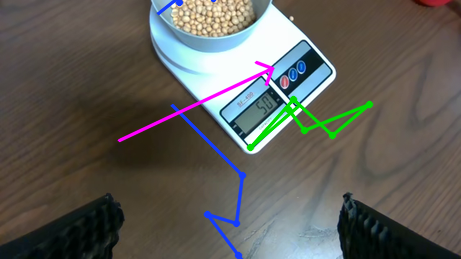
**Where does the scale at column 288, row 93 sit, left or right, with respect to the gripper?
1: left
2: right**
2

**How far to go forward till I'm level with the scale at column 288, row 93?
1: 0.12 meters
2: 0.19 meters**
2

